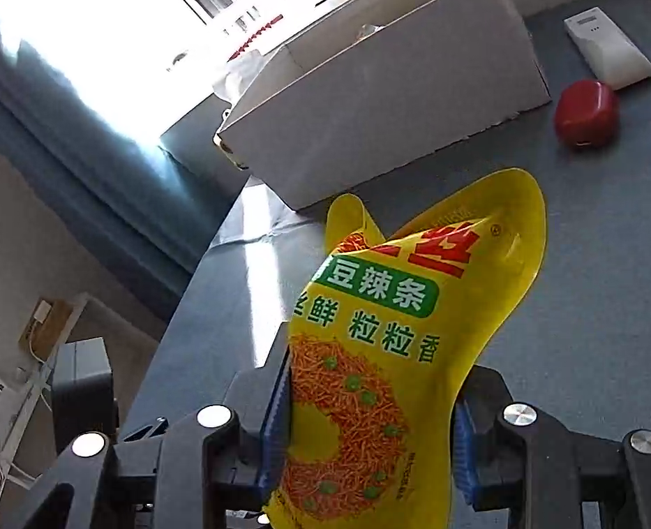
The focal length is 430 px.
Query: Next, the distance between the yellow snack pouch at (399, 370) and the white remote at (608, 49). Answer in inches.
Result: roughly 12.0 in
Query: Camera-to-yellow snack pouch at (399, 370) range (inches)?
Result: The yellow snack pouch at (399, 370) sits about 3.5 in away.
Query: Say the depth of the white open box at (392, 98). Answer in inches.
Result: 12.9 in.
